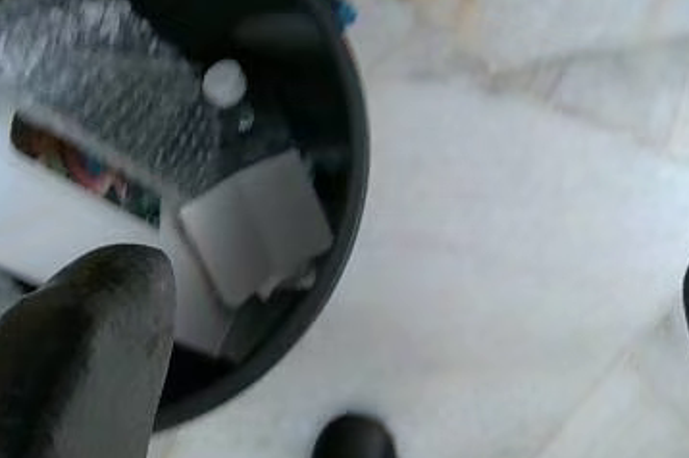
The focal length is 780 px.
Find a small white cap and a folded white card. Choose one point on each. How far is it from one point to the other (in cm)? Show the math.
Small white cap: at (224, 81), depth ≈ 54.4 cm
Folded white card: at (260, 226), depth ≈ 57.3 cm
Offset across the image ≈ 10.3 cm
Depth offset = 57.3 - 54.4 = 2.9 cm
Total distance = √(offset across the image² + depth offset²) = √(10.3² + 2.9²) = 10.7 cm
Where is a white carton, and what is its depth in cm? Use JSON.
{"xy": [29, 214], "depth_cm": 47.6}
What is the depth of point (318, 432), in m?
0.645
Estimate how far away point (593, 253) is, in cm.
64.4
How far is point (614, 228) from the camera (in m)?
0.645
